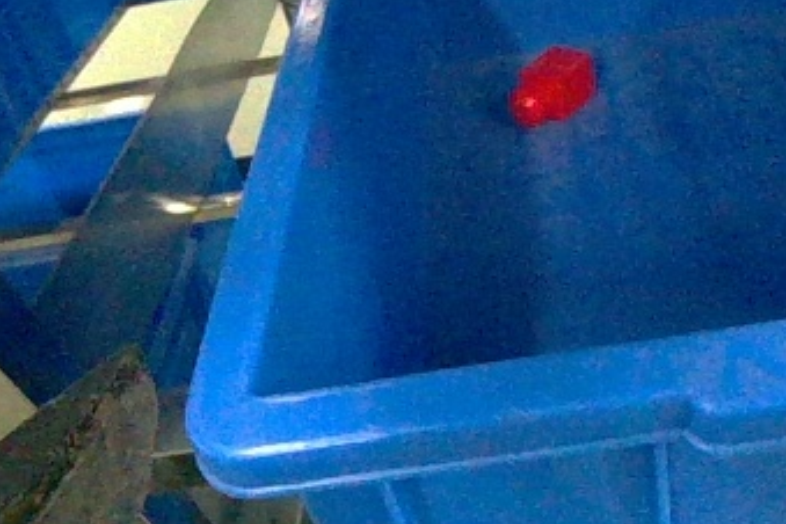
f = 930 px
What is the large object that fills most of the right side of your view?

It is a blue plastic bin with a thick rim.

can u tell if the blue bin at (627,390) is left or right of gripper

Right.

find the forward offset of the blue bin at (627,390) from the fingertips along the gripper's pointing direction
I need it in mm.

73 millimeters along the approach axis.

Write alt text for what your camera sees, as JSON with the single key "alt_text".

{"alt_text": "A small red object lying inside a blue plastic bin, with metal bars and more blue surfaces to the left."}

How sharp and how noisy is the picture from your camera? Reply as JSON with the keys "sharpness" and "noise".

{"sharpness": "soft, with little fine detail", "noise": "visibly grainy, especially in the darker areas"}

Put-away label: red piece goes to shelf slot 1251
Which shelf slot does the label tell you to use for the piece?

Shelf slot 1251

